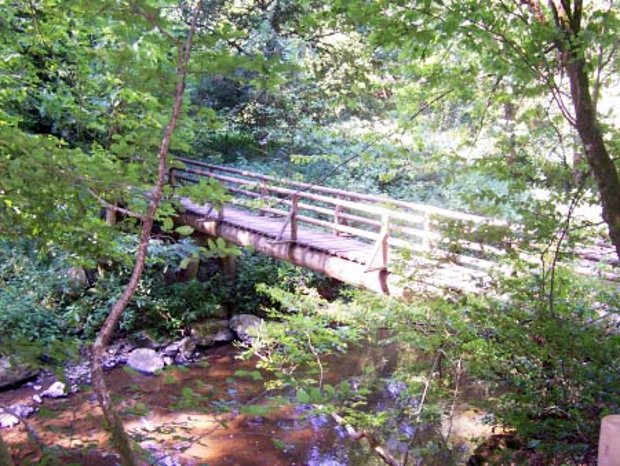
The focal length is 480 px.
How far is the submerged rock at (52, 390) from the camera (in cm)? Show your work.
Opposite edges: (40, 394), (66, 390)
Actual span ≈ 32.9 cm
Apparent span = √((66 − 40)² + (394 − 390)²) = 26 px
Depth = focal length × actual span / apparent span = 480 × 32.9 / 26 = 607.4 cm
